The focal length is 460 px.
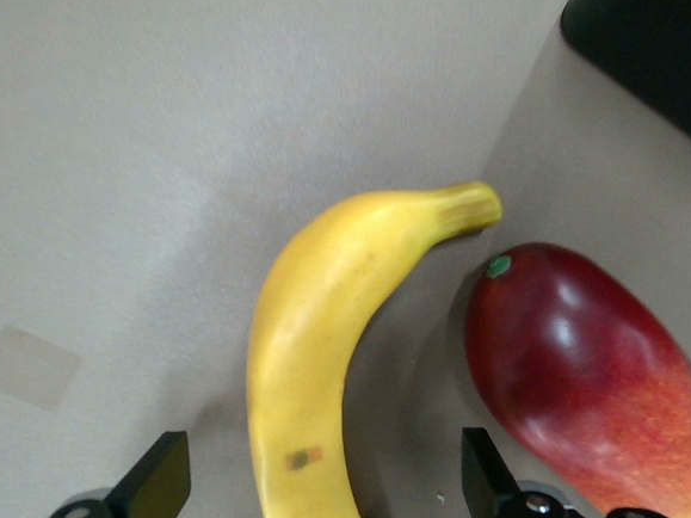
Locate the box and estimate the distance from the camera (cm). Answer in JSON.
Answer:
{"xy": [664, 45], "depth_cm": 15.5}

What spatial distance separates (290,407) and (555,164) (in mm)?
138

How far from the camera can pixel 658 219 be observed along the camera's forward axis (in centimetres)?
19.0

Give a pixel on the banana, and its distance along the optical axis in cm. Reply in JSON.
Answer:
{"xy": [329, 368], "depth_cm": 14.5}

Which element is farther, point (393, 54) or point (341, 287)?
point (393, 54)

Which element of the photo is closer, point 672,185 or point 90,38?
point 90,38

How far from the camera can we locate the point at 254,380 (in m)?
0.145

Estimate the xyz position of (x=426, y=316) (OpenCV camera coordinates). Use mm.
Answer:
(32, 23, 182)

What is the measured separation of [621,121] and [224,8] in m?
0.161

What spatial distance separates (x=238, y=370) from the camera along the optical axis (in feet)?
0.573

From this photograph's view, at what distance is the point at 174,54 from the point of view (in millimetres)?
166

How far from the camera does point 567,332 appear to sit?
0.136 metres

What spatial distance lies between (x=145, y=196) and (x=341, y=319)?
0.085m

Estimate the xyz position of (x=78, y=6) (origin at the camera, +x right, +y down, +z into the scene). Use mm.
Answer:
(-92, -87, 162)

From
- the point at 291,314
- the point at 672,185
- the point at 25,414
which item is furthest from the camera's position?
the point at 672,185

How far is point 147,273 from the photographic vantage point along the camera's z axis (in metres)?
0.169

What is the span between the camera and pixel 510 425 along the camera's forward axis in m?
0.151

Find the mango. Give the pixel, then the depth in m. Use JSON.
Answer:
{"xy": [592, 374], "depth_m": 0.135}

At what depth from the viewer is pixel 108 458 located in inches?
6.73

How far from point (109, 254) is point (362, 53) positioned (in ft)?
0.389
